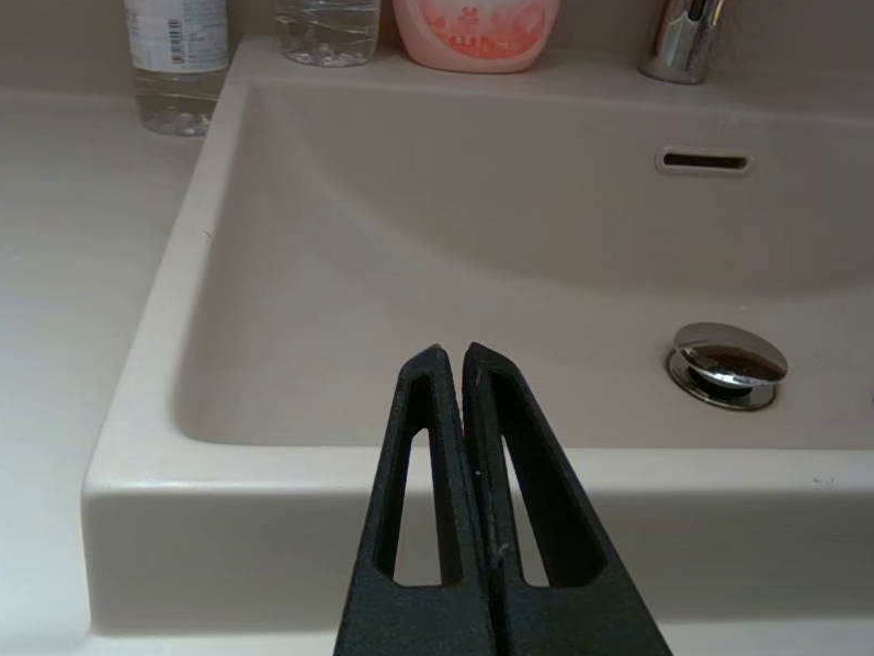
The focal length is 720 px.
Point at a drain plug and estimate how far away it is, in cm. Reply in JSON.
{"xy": [725, 363], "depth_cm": 41.0}
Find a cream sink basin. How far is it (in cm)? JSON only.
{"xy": [428, 207], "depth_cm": 44.9}
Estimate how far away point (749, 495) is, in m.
0.176
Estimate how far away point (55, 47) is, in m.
0.488
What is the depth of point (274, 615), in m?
0.190
